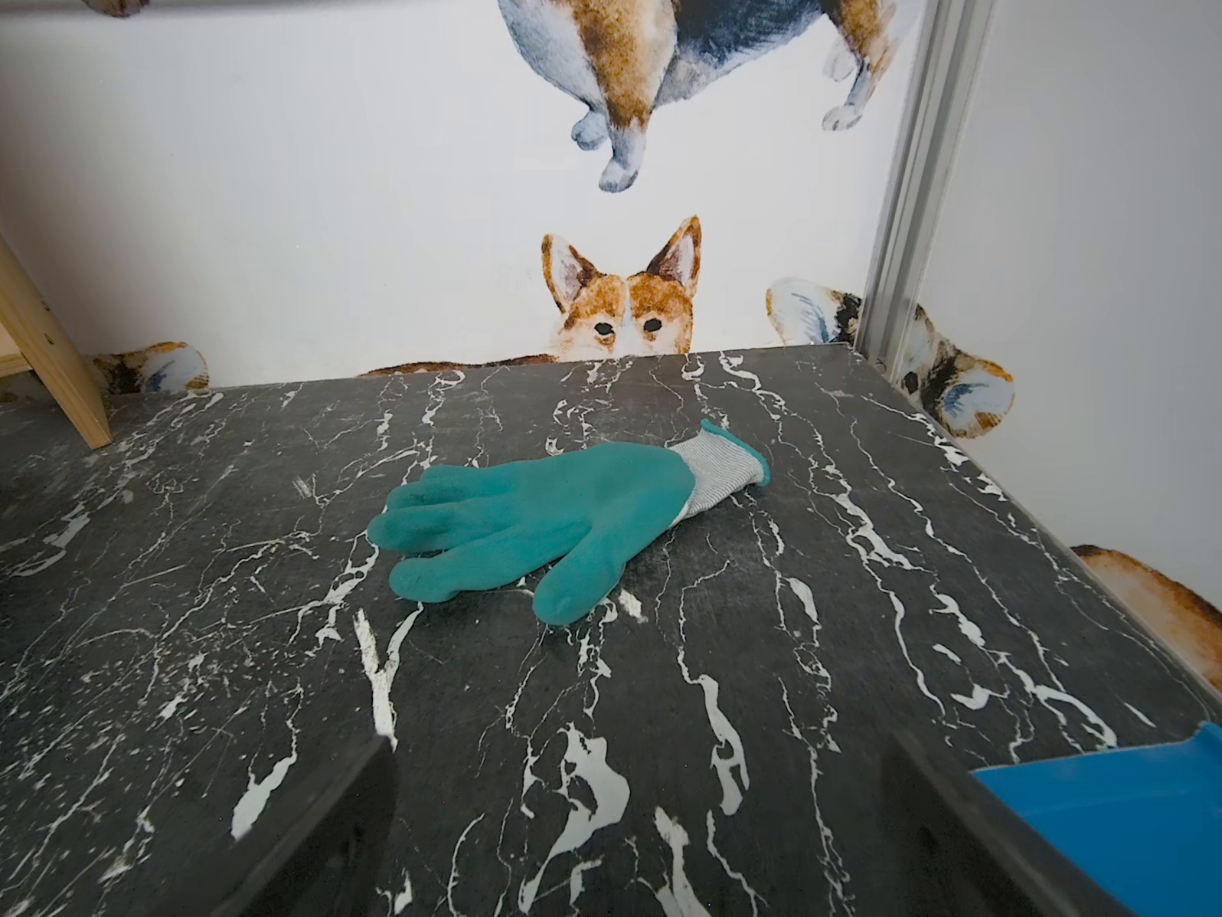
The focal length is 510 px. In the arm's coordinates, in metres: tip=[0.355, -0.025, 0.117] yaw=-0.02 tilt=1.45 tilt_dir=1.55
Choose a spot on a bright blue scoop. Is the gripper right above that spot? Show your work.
Bright blue scoop: at (1170, 826)
Where the gripper would land: below the image
Offset right in the image ≈ 0.181 m
Offset up in the image ≈ 0.034 m
Image right, in the arm's axes = (cos(yaw), sin(yaw)) = (cos(-0.02), sin(-0.02)) = (1.000, -0.020)
Image up, in the arm's axes = (-sin(yaw), cos(yaw)) = (0.020, 1.000)
Move = offset right × image right + offset up × image up = 0.181 × (1.000, -0.020) + 0.034 × (0.020, 1.000) = (0.182, 0.030) m
New position = tip + move = (0.355, -0.025) + (0.182, 0.030) = (0.537, 0.005) m
Length of the move = √(0.182² + 0.030²) = 0.184 m
Lined up (within 0.02 m)? 0.184 ≥ 0.02, so no
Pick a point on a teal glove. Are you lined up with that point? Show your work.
Teal glove: at (557, 523)
Where the gripper would land: below the image
Offset right in the image ≈ -0.049 m
Offset up in the image ≈ 0.167 m
Image right, in the arm's axes = (cos(yaw), sin(yaw)) = (cos(-0.02), sin(-0.02)) = (1.000, -0.020)
Image up, in the arm's axes = (-sin(yaw), cos(yaw)) = (0.020, 1.000)
Move = offset right × image right + offset up × image up = -0.049 × (1.000, -0.020) + 0.167 × (0.020, 1.000) = (-0.046, 0.168) m
New position = tip + move = (0.355, -0.025) + (-0.046, 0.168) = (0.309, 0.143) m
Length of the move = √((-0.046)² + 0.168²) = 0.174 m
Lined up (within 0.02 m)? 0.174 ≥ 0.02, so no
